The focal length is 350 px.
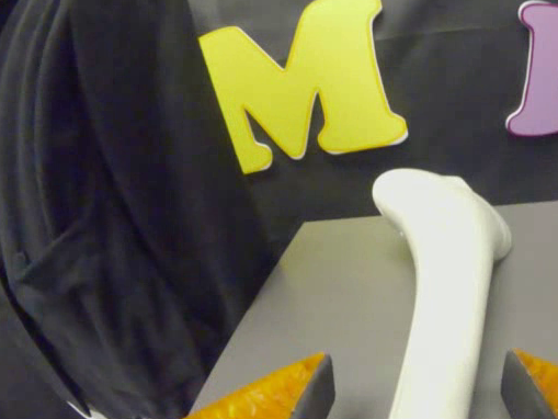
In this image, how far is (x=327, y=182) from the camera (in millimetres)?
621

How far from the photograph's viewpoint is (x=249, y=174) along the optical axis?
661 millimetres

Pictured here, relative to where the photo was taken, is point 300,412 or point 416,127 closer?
point 300,412

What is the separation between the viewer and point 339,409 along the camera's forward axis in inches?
5.73

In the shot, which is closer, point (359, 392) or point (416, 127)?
point (359, 392)

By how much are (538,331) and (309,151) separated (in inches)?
20.07

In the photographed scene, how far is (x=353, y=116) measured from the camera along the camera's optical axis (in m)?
0.55

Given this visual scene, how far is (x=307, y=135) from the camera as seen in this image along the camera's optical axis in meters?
0.59

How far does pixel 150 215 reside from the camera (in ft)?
0.70

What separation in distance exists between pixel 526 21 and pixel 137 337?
0.69 metres

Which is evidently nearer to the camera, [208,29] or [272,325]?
[272,325]

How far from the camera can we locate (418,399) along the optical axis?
0.10m

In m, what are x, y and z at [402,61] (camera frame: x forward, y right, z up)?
(0.499, 0.177, 0.276)

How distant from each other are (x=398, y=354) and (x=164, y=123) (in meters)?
0.20

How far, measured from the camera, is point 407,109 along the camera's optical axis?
530 millimetres

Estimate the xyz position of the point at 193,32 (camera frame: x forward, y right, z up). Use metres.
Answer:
(0.207, -0.072, 0.132)

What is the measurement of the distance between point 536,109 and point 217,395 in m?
0.64

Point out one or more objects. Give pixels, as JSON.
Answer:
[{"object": "white garment steamer", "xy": [437, 338]}, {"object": "black garment", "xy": [82, 183]}]
